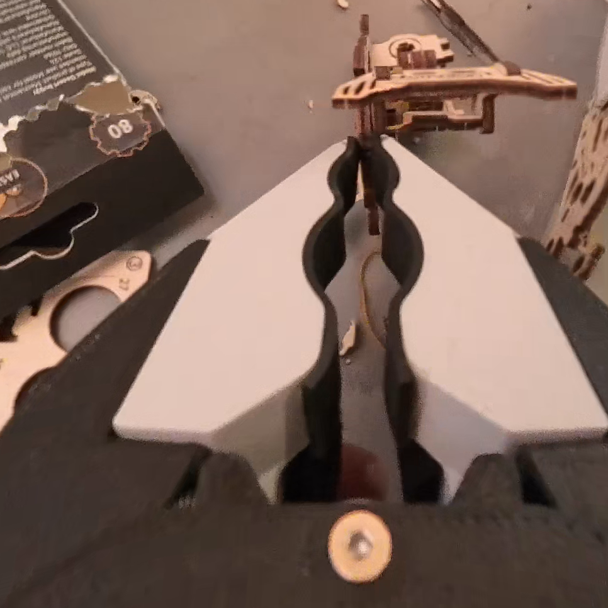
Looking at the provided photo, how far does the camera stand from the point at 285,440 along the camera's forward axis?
3.04 inches

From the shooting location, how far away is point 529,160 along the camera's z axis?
0.20 m

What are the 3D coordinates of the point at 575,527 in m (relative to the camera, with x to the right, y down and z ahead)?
(0.027, 0.021, 0.054)

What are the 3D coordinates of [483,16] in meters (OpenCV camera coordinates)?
(0.085, -0.137, 0.210)

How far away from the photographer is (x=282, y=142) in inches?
7.57

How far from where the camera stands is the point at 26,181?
15.5 cm

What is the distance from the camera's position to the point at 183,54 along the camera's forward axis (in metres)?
0.20

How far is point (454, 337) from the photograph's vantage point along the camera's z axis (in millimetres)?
76

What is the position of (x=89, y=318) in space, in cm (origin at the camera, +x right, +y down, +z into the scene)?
(-6.7, 0.1, 17.6)

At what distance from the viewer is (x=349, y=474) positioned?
0.563ft

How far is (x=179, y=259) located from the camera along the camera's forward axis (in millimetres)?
94

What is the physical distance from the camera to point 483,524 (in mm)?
55
